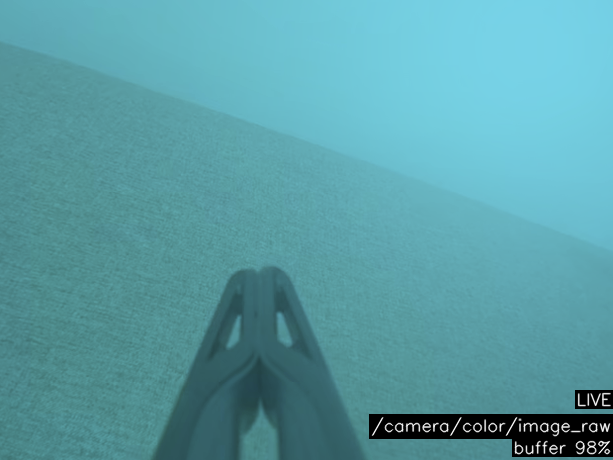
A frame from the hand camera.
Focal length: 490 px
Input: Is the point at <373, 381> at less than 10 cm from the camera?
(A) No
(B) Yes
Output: A
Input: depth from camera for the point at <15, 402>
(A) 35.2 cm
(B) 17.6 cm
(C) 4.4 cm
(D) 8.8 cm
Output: B
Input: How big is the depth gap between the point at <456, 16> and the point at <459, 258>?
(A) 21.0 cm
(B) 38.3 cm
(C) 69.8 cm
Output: A
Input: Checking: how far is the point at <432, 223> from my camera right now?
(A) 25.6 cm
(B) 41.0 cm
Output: B
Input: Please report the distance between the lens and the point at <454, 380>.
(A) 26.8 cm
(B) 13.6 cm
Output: A
